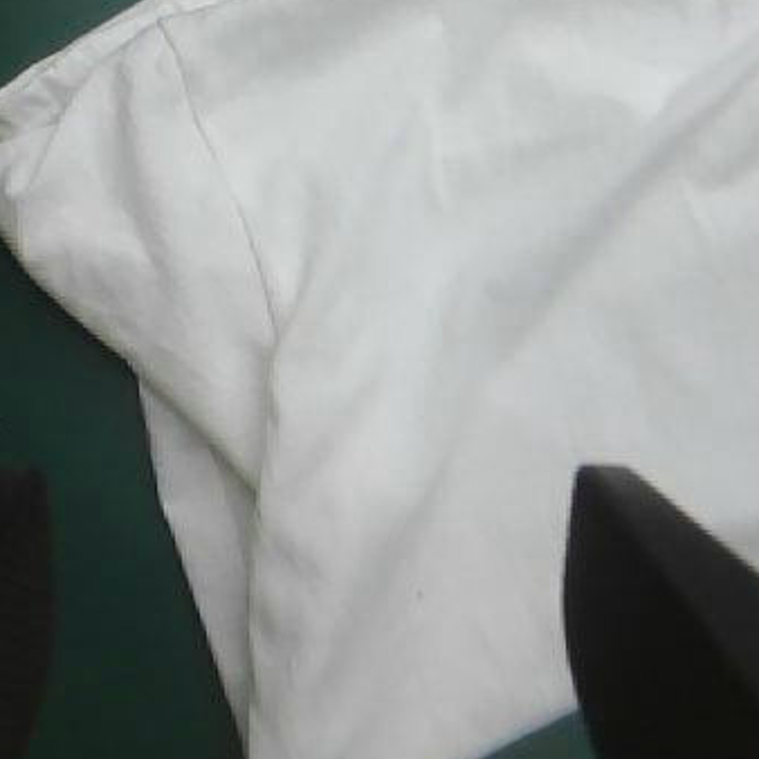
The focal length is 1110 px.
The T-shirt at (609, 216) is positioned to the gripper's right.
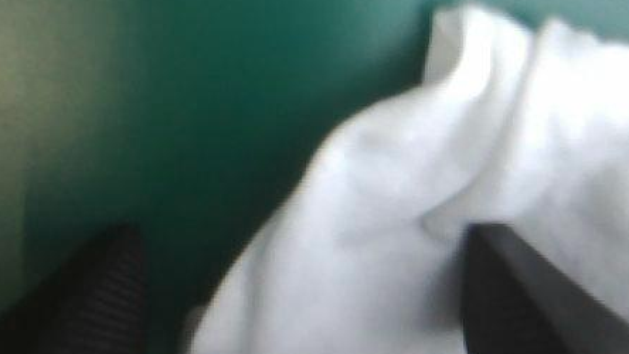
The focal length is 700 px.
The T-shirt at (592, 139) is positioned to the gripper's right.
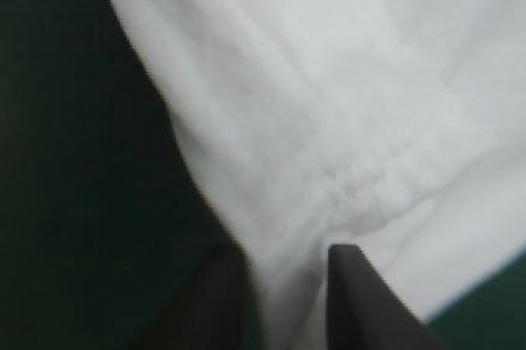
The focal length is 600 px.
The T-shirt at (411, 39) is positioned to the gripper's right.
